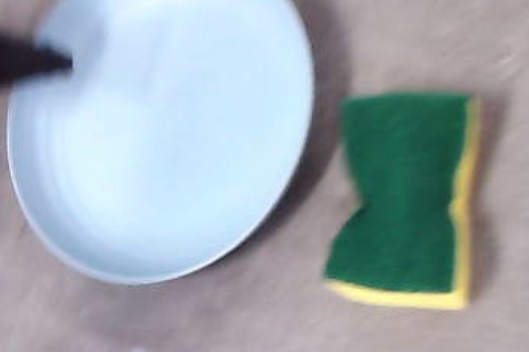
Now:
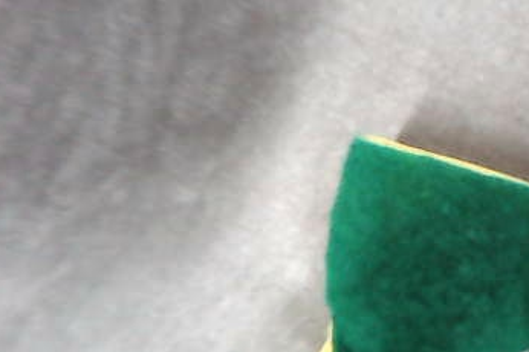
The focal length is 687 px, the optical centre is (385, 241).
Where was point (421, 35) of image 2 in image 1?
[383, 64]
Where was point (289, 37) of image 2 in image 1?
[323, 84]
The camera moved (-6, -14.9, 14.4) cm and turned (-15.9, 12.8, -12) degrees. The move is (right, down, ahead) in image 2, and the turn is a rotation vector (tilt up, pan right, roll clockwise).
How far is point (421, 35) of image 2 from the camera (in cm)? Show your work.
In image 1: (383, 64)
Lens distortion: small
With the camera's turn undone = (383, 64) rotated by (15.9, -12.8, 12) degrees = (282, -180)
Shift in y = -180 - 35 = -215 px
Pixels from centre = -180 - 241 = -421 px
Depth = (focal length * move down - pixels from centre * move ahead) / shift = (687 * (-14.9) - (-421) * 14.4) / (-215) = (-10236.3 - (-6062.4)) / (-215) = -4173.9 / (-215) = 19.4 cm
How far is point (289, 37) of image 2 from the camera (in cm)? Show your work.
In image 1: (323, 84)
Lens distortion: small
With the camera's turn undone = (323, 84) rotated by (15.9, -12.8, 12) degrees = (208, -178)
Shift in y = -178 - 37 = -215 px
Pixels from centre = -178 - 241 = -419 px
Depth = (focal length * move down - pixels from centre * move ahead) / shift = (687 * (-14.9) - (-419) * 14.4) / (-215) = (-10236.3 - (-6033.6)) / (-215) = -4202.7 / (-215) = 19.5 cm
